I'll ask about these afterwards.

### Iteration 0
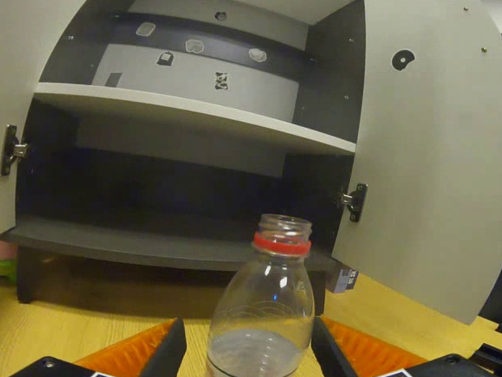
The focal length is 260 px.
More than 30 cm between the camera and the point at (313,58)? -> yes
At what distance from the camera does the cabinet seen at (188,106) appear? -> The cabinet seen at (188,106) is at a depth of 28.6 cm.
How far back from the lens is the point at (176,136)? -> From the lens, the point at (176,136) is about 51.4 cm away.
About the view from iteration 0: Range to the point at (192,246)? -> The point at (192,246) has a depth from the camera of 36.2 cm.
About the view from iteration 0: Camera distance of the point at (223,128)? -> The distance between the lens and the point at (223,128) is 40.8 cm.

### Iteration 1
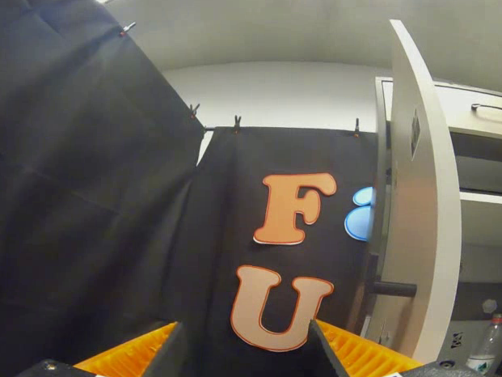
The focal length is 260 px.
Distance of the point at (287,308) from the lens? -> Along the camera's viewing axis, the point at (287,308) is 68.0 cm out.
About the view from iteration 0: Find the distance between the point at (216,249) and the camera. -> The point at (216,249) is at a depth of 37.4 cm.
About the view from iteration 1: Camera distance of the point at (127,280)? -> Measured from the camera, the point at (127,280) is 60.6 cm away.
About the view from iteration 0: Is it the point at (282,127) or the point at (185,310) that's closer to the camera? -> Between the point at (282,127) and the point at (185,310), the one closer to the camera is the point at (282,127).
